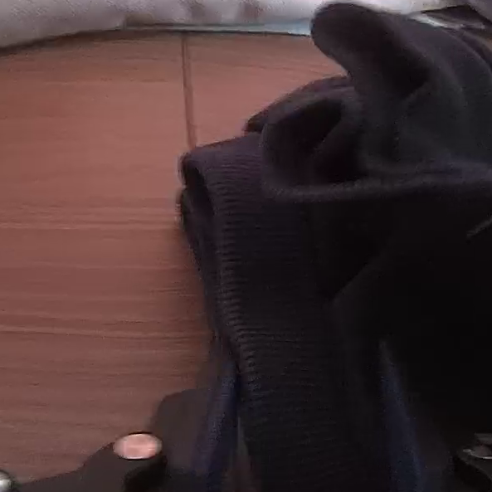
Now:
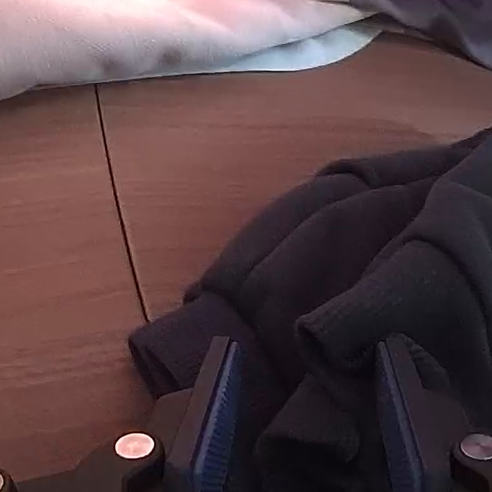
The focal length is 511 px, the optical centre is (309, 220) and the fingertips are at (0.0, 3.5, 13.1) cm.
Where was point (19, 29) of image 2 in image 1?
out of view
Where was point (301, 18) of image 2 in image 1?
out of view
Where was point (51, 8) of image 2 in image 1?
out of view
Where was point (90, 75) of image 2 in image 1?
[177, 15]
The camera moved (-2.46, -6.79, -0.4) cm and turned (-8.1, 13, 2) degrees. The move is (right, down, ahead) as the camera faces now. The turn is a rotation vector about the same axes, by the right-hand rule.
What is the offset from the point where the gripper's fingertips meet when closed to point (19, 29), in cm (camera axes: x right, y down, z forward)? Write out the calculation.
Same point in image 1: out of view, so can't triangulate
Depth ≈ 17.0 cm
Right of the camera ≈ -11.6 cm
Down from the camera ≈ -7.6 cm
From the fingertips = (right, down, depth) − fingertips = (-11.6, -7.6, 17.0) − (0.0, 3.5, 13.1) = (-11.6, -11.1, 3.9) cm
Between the fingers? no
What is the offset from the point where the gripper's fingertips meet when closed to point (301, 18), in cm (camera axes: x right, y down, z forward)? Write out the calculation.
Same point in image 1: out of view, so can't triangulate
Depth ≈ 29.4 cm
Right of the camera ≈ -0.5 cm
Down from the camera ≈ -12.3 cm
From the fingertips = (right, down, depth) − fingertips = (-0.5, -12.3, 29.4) − (0.0, 3.5, 13.1) = (-0.5, -15.8, 16.3) cm
Between the fingers? no
